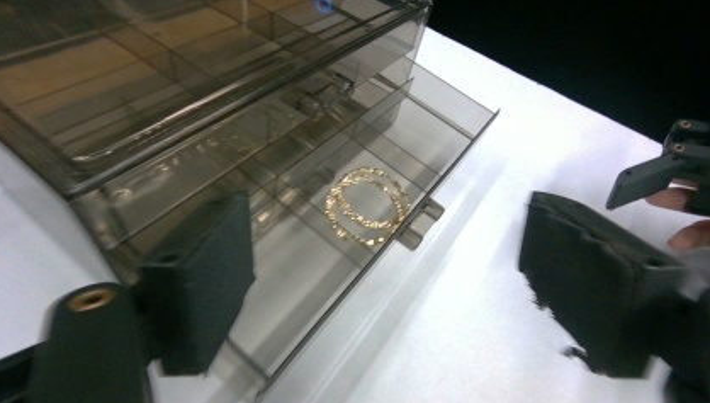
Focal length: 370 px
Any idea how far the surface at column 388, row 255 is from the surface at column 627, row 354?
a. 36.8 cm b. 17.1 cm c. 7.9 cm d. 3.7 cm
b. 17.1 cm
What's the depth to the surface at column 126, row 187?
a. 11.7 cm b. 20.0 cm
a. 11.7 cm
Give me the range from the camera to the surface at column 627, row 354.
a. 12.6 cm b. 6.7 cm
b. 6.7 cm
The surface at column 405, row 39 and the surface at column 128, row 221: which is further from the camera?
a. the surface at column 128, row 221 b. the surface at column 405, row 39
b. the surface at column 405, row 39
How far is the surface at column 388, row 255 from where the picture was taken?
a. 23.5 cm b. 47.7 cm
a. 23.5 cm
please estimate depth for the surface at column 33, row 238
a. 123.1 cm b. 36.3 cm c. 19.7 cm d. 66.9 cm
c. 19.7 cm
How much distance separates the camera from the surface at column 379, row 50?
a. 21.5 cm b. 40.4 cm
a. 21.5 cm
